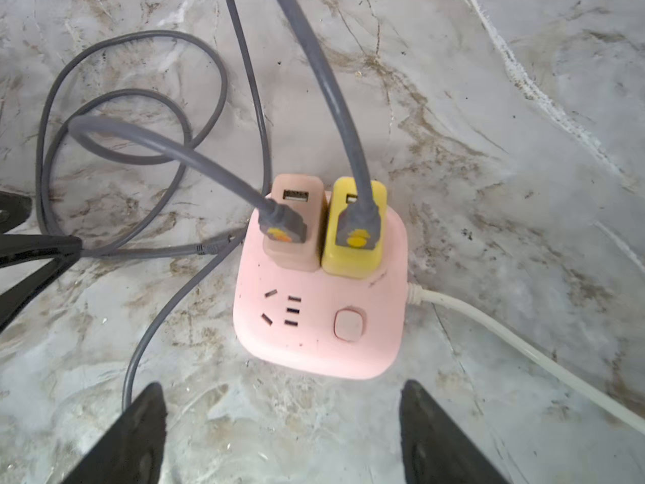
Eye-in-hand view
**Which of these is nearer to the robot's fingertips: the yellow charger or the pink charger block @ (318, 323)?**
the yellow charger

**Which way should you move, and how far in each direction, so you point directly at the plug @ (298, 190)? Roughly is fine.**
6 millimetres to the right, 20 millimetres up

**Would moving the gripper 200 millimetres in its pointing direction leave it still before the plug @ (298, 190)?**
no

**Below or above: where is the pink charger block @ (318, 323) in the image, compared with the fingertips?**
above

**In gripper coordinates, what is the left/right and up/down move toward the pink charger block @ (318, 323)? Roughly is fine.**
19 millimetres to the right, 53 millimetres down

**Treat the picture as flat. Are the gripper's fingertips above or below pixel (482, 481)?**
above

